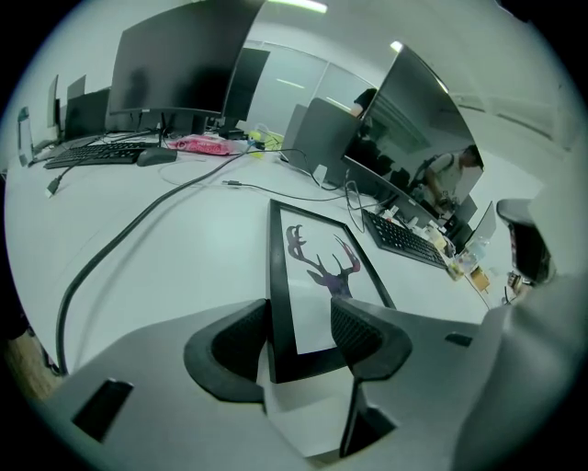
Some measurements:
depth difference (pixel (225, 138) farther than pixel (287, 258)) = 10.5 inches.
3D distance between pixel (191, 310) and pixel (342, 203) = 15.1 inches.
nearest pick (pixel (191, 310), pixel (226, 229)) = Pixel (191, 310).
foreground pick, pixel (364, 117) vs pixel (342, 203) = Pixel (364, 117).
